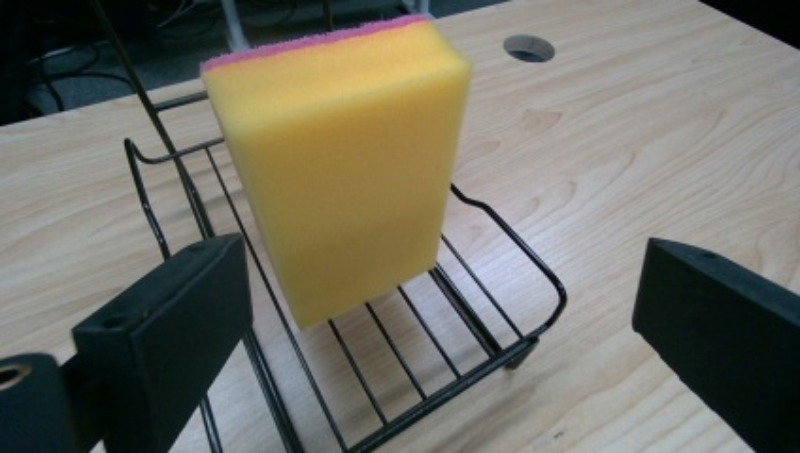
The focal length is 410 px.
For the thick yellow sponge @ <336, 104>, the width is 6.5 centimeters.
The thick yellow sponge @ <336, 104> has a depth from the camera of 10.3 centimeters.
